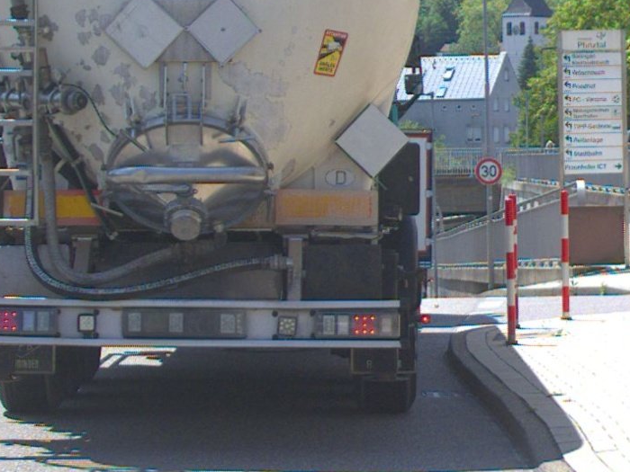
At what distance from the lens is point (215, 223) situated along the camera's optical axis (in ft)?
52.2

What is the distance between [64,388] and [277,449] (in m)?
2.07

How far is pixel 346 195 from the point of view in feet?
54.5

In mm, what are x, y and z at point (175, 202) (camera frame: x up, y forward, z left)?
(176, 16359, 739)

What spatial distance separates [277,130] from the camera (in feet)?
52.5

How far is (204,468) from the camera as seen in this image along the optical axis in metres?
15.5

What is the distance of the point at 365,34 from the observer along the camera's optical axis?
16216 millimetres

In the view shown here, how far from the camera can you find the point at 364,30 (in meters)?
16.2

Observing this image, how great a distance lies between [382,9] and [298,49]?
552 millimetres

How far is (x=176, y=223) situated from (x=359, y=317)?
1.15m

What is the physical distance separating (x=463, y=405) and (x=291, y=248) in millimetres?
1588

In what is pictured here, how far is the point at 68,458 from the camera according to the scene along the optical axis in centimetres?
1609

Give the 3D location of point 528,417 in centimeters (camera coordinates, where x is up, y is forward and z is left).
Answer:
(-106, 1811, -125)

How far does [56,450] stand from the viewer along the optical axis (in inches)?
651

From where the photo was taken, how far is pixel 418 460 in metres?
16.0

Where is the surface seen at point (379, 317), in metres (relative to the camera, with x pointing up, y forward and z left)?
(-0.42, 15.87, -0.33)

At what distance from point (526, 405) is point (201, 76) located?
358 cm
